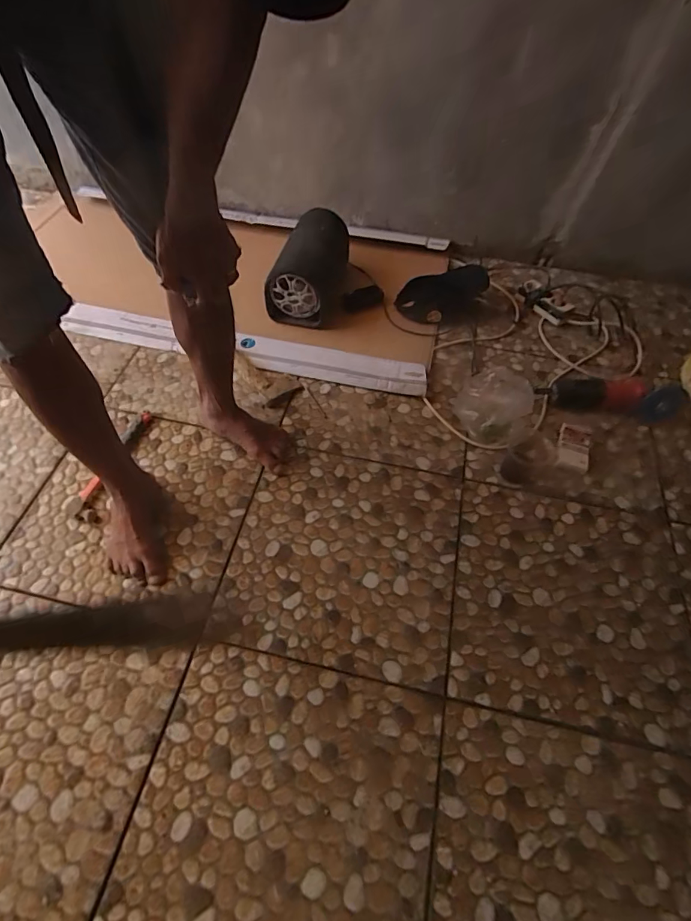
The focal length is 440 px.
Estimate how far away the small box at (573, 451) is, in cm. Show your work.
Edges: (573, 424), (573, 470)
Real span ≈ 9.6 cm
Span in the image = 470 - 424 = 46 px
Depth = focal length × real span / span in the image = 440 × 9.6 / 46 = 91.8 cm
